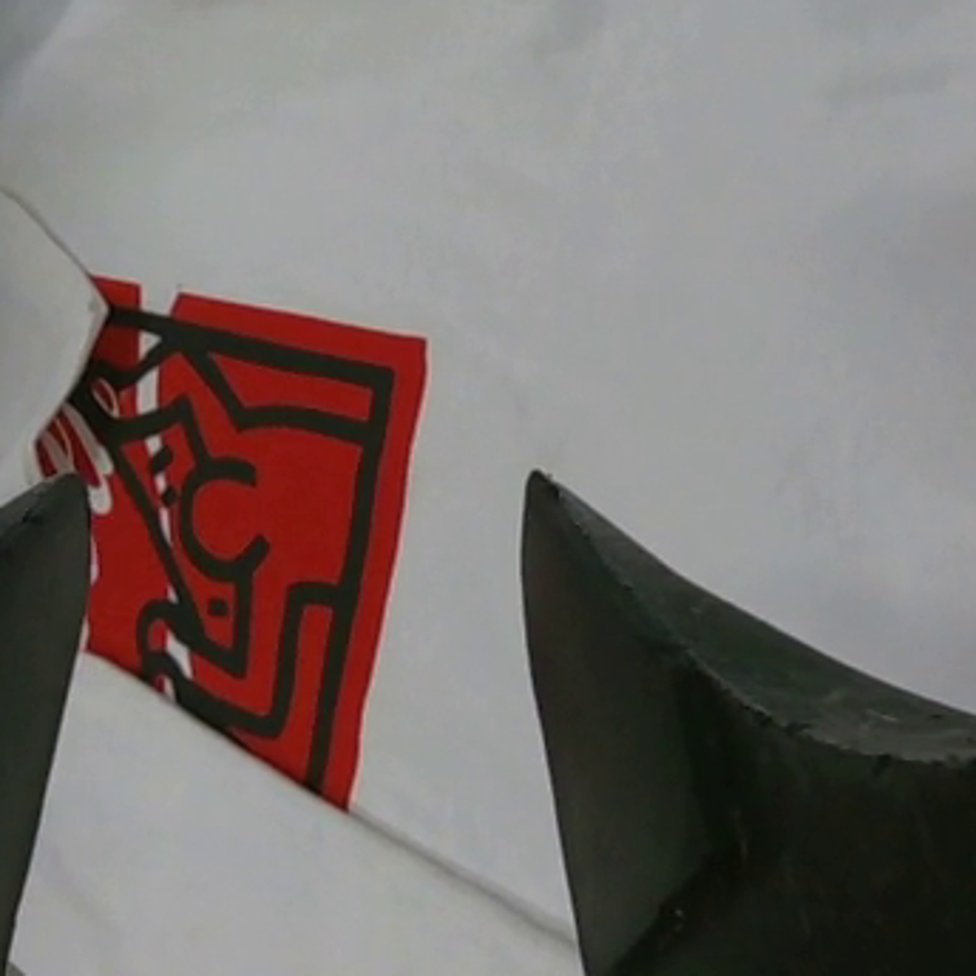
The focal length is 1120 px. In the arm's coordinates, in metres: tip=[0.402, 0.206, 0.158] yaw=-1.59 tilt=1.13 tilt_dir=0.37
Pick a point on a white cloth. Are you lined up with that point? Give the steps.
White cloth: pixel (787, 202)
Spot straight below the gripper: (709, 500)
Gap right in the picture: about 0.022 m
Gap up in the picture: about 0.066 m
Picture right, in the arm's axes = (cos(yaw), sin(yaw)) = (cos(-1.59), sin(-1.59)) = (-0.019, -1.000)
Picture up, in the arm's axes = (-sin(yaw), cos(yaw)) = (1.000, -0.019)
Move = gap right * picture right + gap up * picture up = 0.022 * (-0.019, -1.000) + 0.066 * (1.000, -0.019) = (0.066, -0.023) m
Target = tip + move = (0.402, 0.206) + (0.066, -0.023) = (0.468, 0.183) m
Distance to move = sqrt(0.066^2 + (-0.023)^2) = 0.070 m
Lined up (within 0.02 m)? 0.070 >= 0.02, so no
